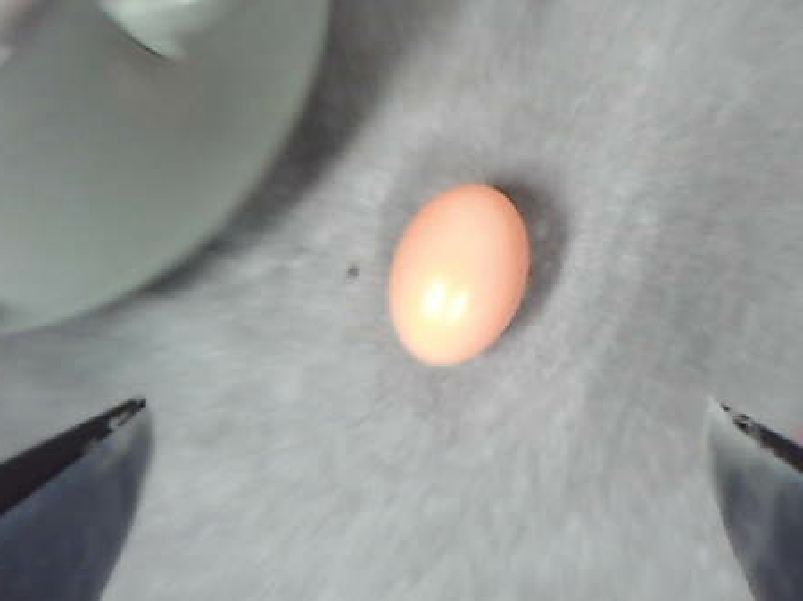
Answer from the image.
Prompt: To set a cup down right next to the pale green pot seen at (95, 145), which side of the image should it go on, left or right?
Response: left

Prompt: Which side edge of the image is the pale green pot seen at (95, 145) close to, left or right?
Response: left

